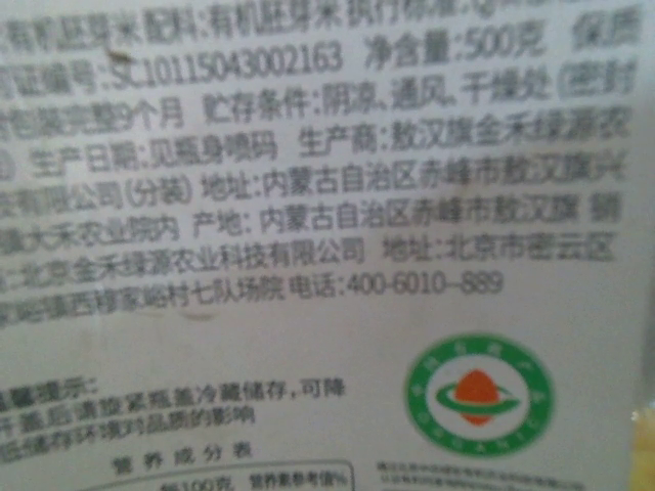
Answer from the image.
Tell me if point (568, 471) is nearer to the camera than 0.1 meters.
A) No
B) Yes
B)
